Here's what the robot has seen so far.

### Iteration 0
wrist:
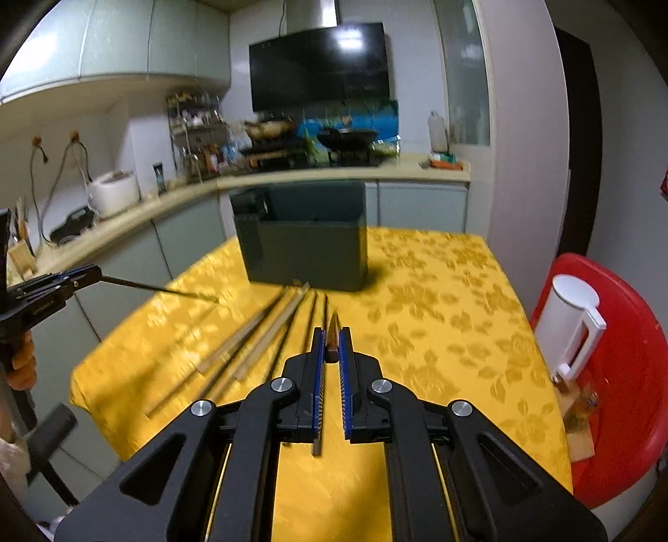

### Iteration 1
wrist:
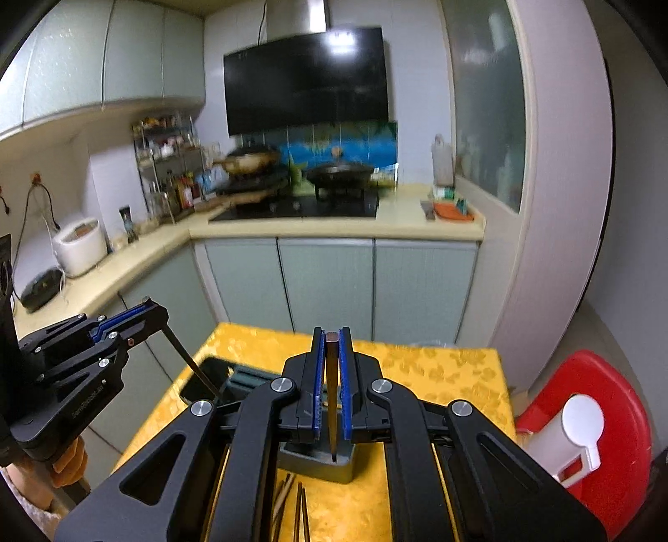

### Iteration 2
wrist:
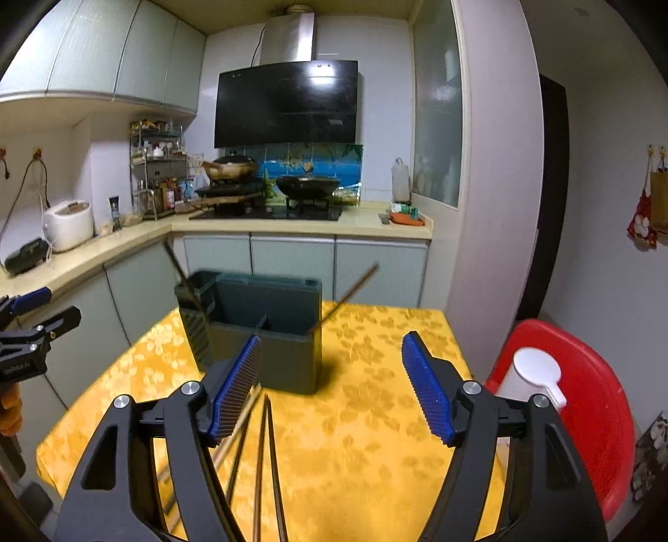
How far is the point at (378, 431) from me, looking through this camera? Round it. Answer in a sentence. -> The scene depth at the point at (378, 431) is 12in.
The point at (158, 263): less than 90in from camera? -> Yep
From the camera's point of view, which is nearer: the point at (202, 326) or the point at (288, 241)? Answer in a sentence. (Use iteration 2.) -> Checking the point at (202, 326) against the point at (288, 241), the one with less depth is the point at (202, 326).
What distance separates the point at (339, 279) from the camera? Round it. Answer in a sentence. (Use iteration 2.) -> From where the picture was taken, the point at (339, 279) is about 43in away.
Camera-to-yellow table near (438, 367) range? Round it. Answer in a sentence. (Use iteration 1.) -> Along the camera's viewing axis, the yellow table near (438, 367) is 18in out.
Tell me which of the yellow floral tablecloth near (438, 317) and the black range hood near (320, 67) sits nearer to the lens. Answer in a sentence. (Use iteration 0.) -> In the comparison between the yellow floral tablecloth near (438, 317) and the black range hood near (320, 67), the closer to the camera is the yellow floral tablecloth.
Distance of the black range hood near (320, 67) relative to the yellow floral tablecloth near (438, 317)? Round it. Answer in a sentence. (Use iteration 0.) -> Going straight from the yellow floral tablecloth near (438, 317) to the black range hood near (320, 67) covers 59in.
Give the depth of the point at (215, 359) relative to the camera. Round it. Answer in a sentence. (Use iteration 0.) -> The photo places the point at (215, 359) at a depth of 11in.
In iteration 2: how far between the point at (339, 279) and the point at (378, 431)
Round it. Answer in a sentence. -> The point at (339, 279) and the point at (378, 431) sit about 32in from each other.
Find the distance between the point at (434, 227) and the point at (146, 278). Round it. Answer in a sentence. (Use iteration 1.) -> Going straight from the point at (434, 227) to the point at (146, 278) covers 42in.
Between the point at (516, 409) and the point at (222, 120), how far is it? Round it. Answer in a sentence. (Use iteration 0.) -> A string stretched from the point at (222, 120) to the point at (516, 409) would measure 77in.
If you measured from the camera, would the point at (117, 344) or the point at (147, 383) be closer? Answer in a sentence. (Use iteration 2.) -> In the comparison between the point at (117, 344) and the point at (147, 383), the closer to the camera is the point at (147, 383).
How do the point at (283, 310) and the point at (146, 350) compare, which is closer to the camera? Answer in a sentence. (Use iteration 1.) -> Of the two, the point at (283, 310) and the point at (146, 350), the one nearest the camera is the point at (146, 350).
